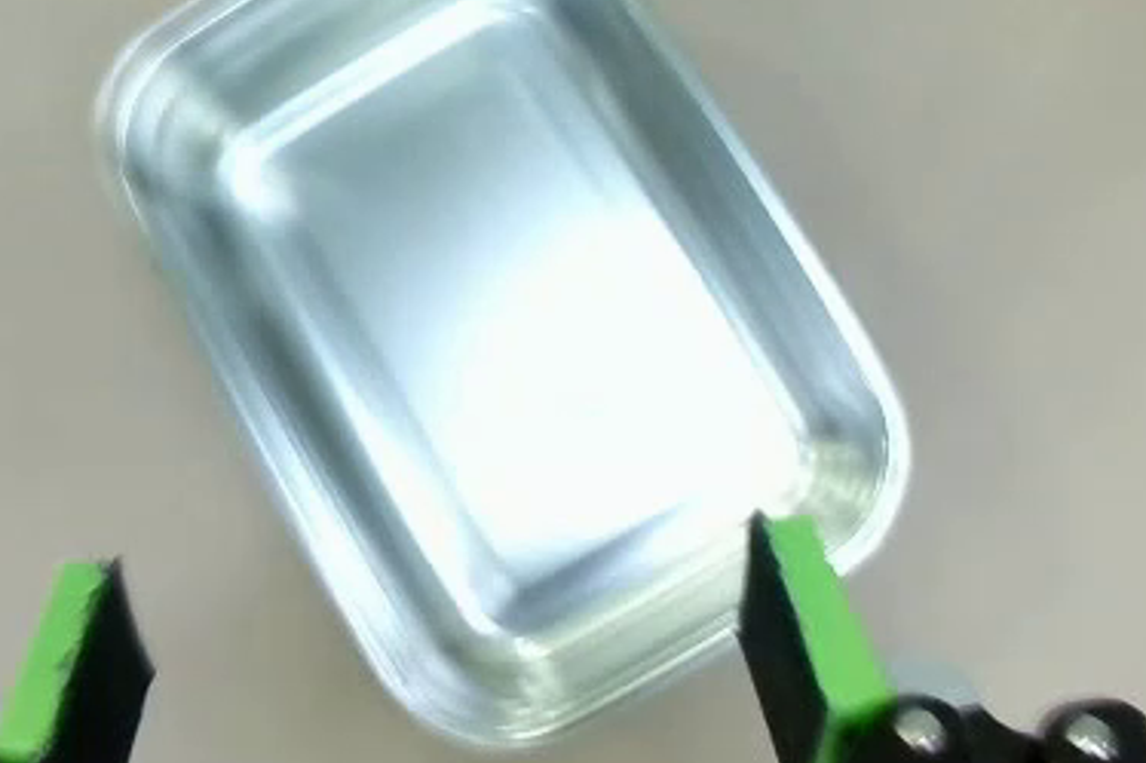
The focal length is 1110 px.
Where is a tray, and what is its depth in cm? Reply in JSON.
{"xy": [525, 335], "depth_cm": 29.7}
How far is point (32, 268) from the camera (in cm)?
32.1
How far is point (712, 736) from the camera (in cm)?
27.2
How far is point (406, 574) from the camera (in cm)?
27.9
